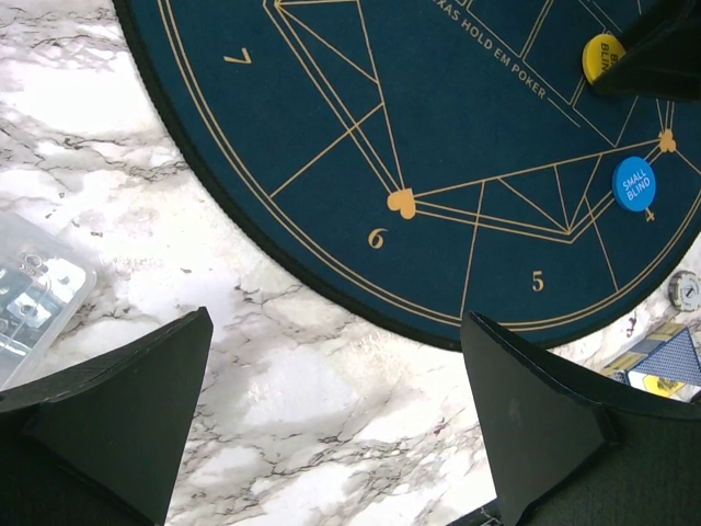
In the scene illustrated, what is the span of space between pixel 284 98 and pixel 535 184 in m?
0.21

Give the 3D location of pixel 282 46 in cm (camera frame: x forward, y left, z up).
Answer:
(28.5, 4.8, 14.9)

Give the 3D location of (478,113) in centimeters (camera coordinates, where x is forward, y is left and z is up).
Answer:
(33.8, -9.8, 12.3)

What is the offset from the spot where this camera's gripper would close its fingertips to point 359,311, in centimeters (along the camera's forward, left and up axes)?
(15.5, -1.1, -1.2)

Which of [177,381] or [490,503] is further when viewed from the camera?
[490,503]

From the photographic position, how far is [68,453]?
7.5 centimetres

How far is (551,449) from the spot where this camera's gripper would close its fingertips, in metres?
0.08

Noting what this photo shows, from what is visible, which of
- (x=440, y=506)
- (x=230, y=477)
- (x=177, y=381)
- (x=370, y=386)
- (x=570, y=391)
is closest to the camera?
(x=570, y=391)

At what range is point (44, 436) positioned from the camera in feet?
0.23

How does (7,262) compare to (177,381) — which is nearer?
(177,381)

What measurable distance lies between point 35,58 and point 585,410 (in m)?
0.31

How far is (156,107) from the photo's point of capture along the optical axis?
0.854 feet

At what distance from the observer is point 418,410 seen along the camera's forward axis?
0.32 m

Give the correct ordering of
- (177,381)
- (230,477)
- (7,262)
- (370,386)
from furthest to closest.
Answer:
(370,386) > (230,477) > (7,262) > (177,381)

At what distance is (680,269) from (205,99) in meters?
0.46

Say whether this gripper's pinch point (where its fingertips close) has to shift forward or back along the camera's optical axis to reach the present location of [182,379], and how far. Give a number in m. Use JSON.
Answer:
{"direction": "back", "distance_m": 0.024}

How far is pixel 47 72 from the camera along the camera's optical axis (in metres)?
0.24

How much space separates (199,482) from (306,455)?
0.228 ft

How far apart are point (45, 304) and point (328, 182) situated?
0.18 meters

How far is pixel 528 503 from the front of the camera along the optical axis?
0.322 ft

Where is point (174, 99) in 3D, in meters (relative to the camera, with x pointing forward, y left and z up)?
(0.262, 0.111, 0.104)

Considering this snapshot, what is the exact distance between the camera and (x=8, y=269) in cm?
22.9

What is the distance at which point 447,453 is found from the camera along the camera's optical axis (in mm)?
332

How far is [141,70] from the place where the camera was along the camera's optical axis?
257 millimetres

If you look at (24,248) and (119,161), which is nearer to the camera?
(24,248)

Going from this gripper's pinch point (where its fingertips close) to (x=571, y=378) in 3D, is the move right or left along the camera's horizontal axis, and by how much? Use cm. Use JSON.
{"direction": "right", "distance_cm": 5.1}
